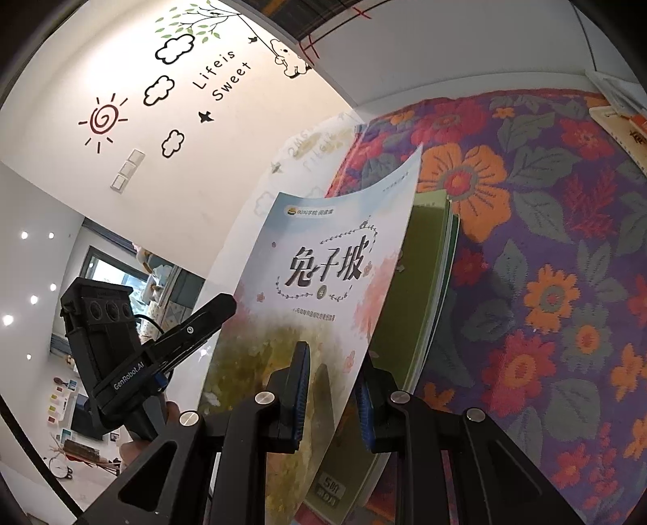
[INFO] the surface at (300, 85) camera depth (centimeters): 143.3
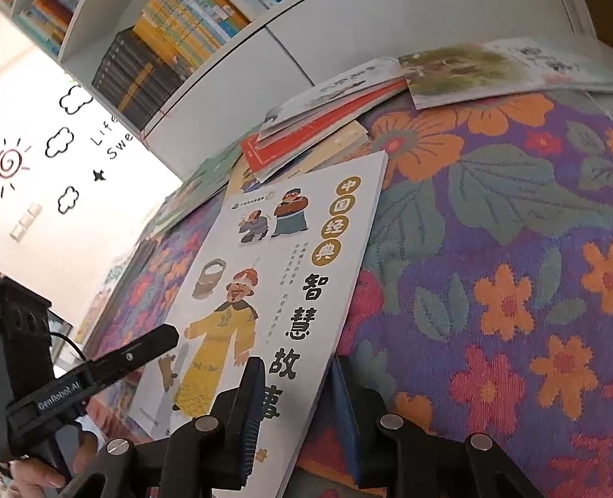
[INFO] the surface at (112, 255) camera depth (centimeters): 150.6
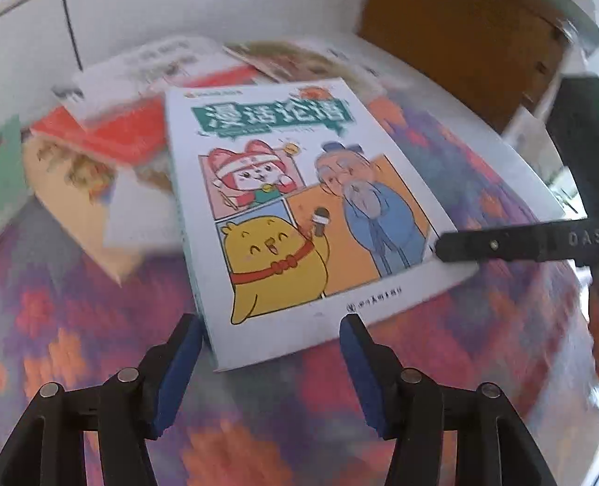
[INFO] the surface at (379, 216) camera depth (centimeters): 16.8
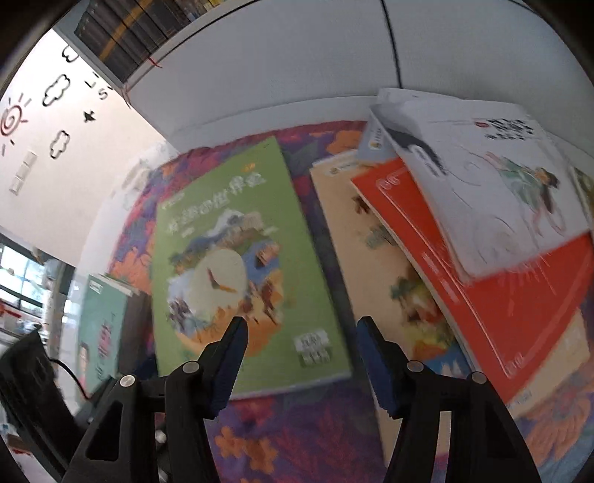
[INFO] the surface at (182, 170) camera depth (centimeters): 26.8
